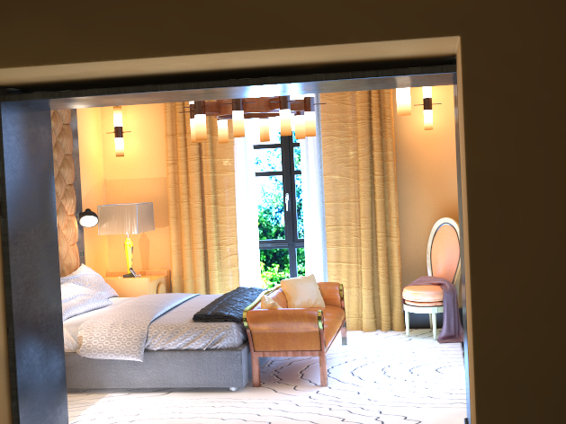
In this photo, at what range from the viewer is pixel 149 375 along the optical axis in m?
6.20

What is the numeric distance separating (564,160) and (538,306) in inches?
25.0

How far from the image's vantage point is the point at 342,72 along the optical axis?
13.2 ft

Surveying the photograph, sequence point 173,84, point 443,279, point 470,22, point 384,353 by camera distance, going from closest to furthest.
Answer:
point 470,22, point 173,84, point 384,353, point 443,279

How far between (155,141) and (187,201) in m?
0.79

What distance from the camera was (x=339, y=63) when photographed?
4.07 metres

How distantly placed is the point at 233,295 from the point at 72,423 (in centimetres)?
194

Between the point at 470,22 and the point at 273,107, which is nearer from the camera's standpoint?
the point at 470,22

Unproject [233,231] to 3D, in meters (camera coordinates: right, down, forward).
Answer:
(-0.52, 0.20, 8.42)

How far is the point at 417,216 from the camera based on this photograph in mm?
8204

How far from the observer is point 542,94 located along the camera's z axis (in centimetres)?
333

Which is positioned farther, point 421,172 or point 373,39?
point 421,172

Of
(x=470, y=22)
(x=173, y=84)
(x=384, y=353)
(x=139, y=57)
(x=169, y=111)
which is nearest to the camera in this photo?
(x=470, y=22)

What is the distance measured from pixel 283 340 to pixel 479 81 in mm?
3297

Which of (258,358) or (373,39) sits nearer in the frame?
(373,39)

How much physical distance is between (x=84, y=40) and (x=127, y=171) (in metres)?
5.12

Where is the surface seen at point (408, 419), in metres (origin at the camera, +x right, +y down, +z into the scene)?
(0.82, 1.36, 5.19)

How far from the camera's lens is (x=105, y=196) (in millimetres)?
8811

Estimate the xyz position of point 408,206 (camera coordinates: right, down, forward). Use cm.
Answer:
(130, -6, 821)

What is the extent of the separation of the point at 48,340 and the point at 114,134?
4057mm

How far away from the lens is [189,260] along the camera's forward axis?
8451 mm

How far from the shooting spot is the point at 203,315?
20.4 feet

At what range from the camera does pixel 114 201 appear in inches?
346
